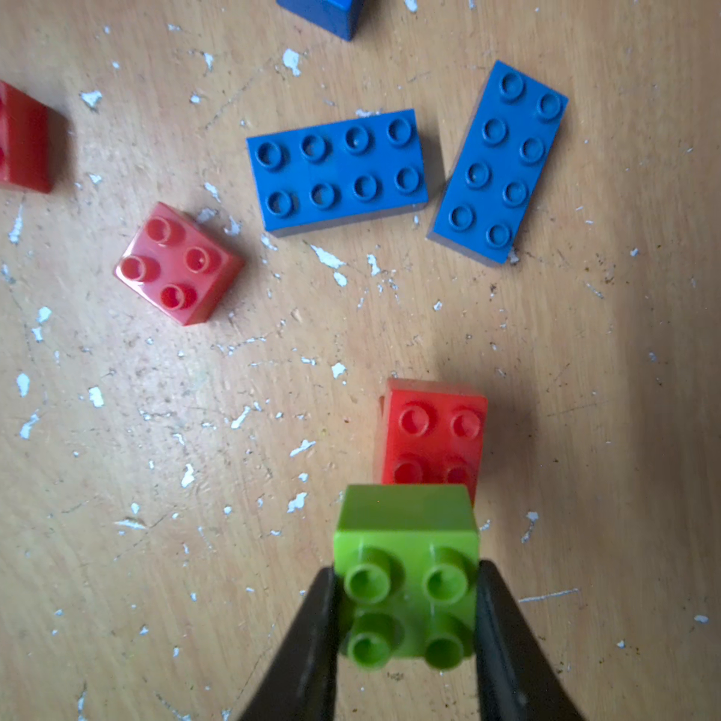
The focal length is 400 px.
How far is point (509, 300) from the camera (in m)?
0.182
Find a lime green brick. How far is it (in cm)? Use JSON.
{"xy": [404, 524], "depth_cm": 8.4}
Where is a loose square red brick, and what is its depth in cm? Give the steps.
Pixel: (176, 264)
Opposite edges: (153, 304), (203, 231)
Apparent size = √((203 - 153)² + (304 - 231)²) = 88 px
True size ≈ 3.1 cm
Depth = focal length · true size / apparent size = 400 · 3.1 / 88 = 14.1 cm
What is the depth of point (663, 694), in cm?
21.8
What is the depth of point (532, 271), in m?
0.181
